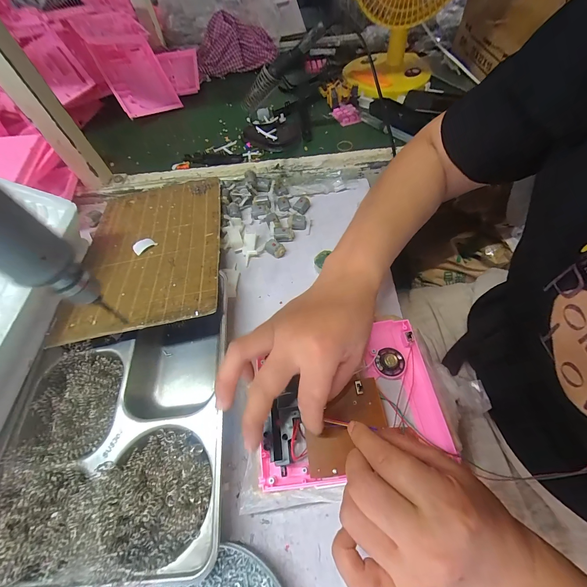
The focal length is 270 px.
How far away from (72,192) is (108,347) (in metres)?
0.367

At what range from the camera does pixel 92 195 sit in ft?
1.646

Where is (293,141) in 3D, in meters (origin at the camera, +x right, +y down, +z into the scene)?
(0.000, -0.297, 0.536)

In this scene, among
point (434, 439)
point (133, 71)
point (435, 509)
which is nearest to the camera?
point (435, 509)

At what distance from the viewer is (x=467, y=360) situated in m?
0.338

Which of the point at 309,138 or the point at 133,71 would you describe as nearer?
the point at 309,138

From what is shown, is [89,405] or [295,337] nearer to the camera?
[295,337]

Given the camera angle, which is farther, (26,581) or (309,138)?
(309,138)

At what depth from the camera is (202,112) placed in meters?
0.652

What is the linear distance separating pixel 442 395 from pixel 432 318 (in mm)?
154

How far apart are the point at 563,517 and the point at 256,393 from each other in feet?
1.099

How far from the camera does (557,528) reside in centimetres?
27.8

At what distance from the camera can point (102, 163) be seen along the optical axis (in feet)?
1.587

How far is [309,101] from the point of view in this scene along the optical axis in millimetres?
621

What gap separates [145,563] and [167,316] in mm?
203

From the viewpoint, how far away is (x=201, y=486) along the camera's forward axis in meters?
0.234

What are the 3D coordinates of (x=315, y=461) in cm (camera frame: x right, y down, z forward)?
(1.8, 14.3, 23.3)

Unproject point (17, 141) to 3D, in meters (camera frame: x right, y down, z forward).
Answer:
(-0.441, -0.242, 0.437)

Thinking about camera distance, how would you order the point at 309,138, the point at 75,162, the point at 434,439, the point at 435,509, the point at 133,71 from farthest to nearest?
the point at 133,71 > the point at 309,138 > the point at 75,162 > the point at 434,439 > the point at 435,509

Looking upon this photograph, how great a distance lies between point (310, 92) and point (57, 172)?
1.783 feet

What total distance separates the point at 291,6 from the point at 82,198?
953 millimetres

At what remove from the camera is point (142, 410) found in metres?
0.277

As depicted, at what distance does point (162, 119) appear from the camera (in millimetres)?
644
